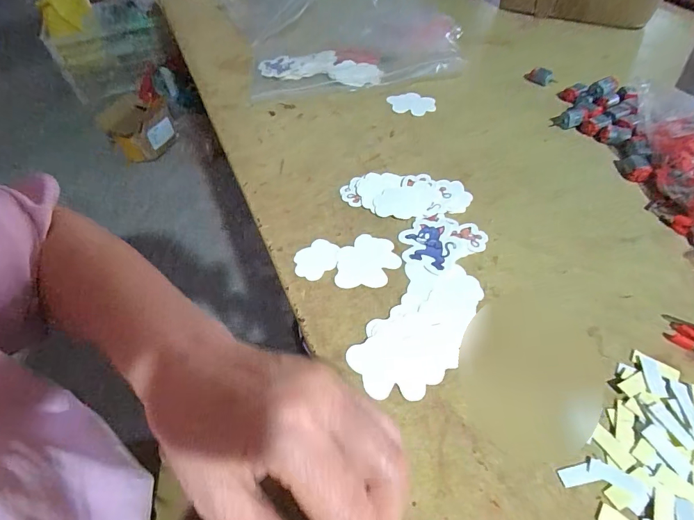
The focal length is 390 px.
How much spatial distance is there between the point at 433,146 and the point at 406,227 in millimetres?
139

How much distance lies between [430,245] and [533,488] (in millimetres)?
194

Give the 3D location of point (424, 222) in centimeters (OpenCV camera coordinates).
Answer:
(7.3, -3.6, 36.7)

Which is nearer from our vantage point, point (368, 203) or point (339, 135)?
point (368, 203)

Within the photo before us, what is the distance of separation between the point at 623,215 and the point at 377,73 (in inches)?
14.23

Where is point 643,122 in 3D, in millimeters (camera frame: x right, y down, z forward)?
(325, -150, 424)

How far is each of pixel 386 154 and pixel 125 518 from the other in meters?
0.40

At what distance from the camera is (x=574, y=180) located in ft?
1.33

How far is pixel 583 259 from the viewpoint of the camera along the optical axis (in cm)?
33.5

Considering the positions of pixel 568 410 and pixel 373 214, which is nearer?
pixel 568 410

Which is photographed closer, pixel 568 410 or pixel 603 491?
pixel 603 491

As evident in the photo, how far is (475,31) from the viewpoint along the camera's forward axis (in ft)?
2.22

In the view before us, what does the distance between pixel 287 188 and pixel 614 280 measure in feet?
1.03

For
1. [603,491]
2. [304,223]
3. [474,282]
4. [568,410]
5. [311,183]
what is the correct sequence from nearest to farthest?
[603,491], [568,410], [474,282], [304,223], [311,183]

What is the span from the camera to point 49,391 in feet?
0.94

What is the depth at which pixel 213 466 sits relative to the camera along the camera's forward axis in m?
0.16

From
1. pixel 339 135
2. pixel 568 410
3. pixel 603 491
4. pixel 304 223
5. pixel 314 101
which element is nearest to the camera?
pixel 603 491

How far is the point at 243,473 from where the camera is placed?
0.16 m

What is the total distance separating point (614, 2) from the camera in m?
0.64

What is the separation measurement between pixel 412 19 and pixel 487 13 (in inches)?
8.33

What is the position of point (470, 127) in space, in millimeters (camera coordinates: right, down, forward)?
(152, -163, 477)

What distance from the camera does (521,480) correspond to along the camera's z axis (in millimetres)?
232

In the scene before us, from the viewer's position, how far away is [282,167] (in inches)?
17.21
